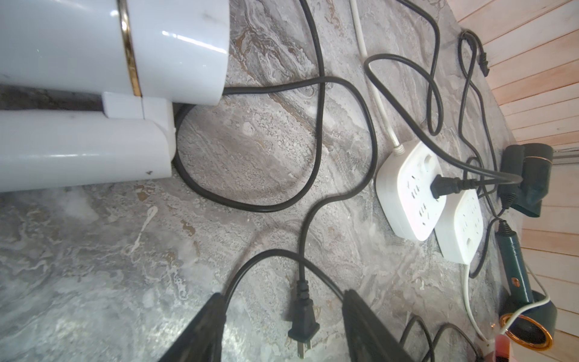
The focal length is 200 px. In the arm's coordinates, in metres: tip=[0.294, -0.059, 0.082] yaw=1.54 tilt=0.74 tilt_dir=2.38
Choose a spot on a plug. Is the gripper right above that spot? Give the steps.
Plug: at (304, 329)
Spot straight below the gripper: (237, 261)
Error right in the picture ≈ 0.047 m
Error up in the picture ≈ -0.051 m
Picture right, in the arm's axes = (cos(yaw), sin(yaw)) = (cos(1.54), sin(1.54)) = (0.031, 1.000)
Picture up, in the arm's axes = (-sin(yaw), cos(yaw)) = (-1.000, 0.031)
Move = error right · picture right + error up · picture up = 0.047 · (0.031, 1.000) + (-0.051) · (-1.000, 0.031) = (0.052, 0.045) m
Goal = tip + move = (0.294, -0.059) + (0.052, 0.045) = (0.346, -0.014) m
Distance to move = √(0.052² + 0.045²) = 0.069 m
Lined up (within 0.02 m)? 0.069 ≥ 0.02, so no
